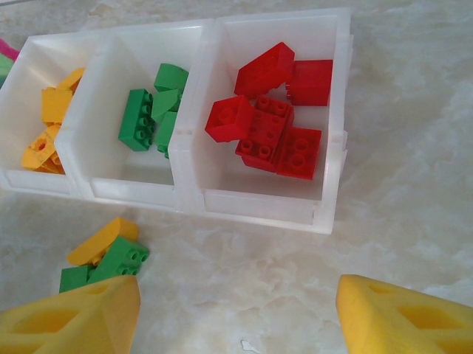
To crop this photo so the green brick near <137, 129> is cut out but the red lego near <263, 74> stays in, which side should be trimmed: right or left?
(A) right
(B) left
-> B
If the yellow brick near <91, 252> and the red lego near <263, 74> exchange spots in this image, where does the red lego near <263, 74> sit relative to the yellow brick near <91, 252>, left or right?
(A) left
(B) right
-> A
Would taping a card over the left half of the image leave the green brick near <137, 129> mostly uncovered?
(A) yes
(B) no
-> B
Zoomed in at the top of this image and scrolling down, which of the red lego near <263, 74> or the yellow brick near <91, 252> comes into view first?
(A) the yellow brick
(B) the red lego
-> B
